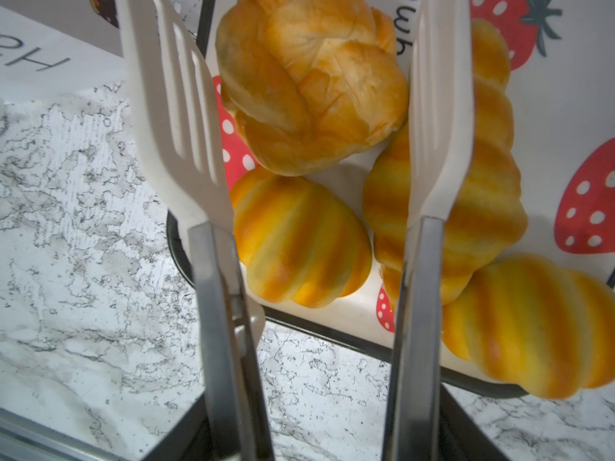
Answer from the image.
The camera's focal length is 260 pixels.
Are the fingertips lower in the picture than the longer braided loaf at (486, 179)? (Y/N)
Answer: Y
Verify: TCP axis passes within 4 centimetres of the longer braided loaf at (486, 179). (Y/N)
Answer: N
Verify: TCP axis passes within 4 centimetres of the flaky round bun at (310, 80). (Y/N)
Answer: N
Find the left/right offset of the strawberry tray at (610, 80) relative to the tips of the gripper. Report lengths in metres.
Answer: 0.157 metres to the right
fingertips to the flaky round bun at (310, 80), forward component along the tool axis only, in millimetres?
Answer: 69 millimetres
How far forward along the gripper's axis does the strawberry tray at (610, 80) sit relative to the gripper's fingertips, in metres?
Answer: 0.096 metres
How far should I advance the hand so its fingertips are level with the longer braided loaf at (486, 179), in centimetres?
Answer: 4.6 centimetres
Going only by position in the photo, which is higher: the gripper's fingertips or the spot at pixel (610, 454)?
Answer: the gripper's fingertips
